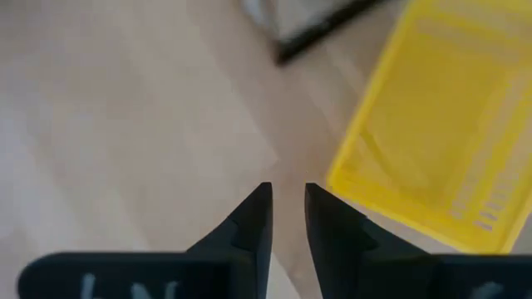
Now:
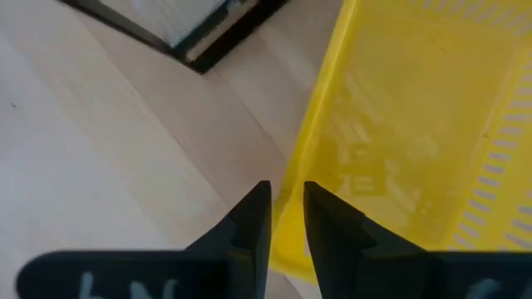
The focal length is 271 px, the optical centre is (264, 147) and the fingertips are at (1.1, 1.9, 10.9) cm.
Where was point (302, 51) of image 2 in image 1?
[356, 63]
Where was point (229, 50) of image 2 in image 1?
[301, 53]
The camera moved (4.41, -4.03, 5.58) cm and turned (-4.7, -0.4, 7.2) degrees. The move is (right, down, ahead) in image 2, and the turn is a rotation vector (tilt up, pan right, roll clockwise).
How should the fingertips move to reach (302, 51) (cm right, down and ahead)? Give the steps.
Same point in image 1: (356, 63)
Lens distortion: small
With the camera's turn undone = (356, 63) rotated by (4.7, 0.4, -7.2) degrees = (348, 26)
Disparity in x = 348 - 302 = 46 px
Pixels from centre = 348 - 264 = 84 px
Depth = (focal length * move right - pixels from centre * move ahead) / disparity = (271 * 4.41 - 84 * 5.58) / 46 = (1195.11 - 468.72) / 46 = 726.39 / 46 = 15.8 cm
Right of the camera = (x - centre x) * depth / focal length = (302 - 264) * 15.8 / 271 = 2.2 cm
Down from the camera = (y - centre y) * depth / focal length = (51 - 147) * 15.8 / 271 = -5.6 cm
Offset = (right, down, depth) - fingertips = (2.2, -5.6, 15.8) - (1.1, 1.9, 10.9) = (1.1, -7.5, 4.9) cm
Between the fingers? no
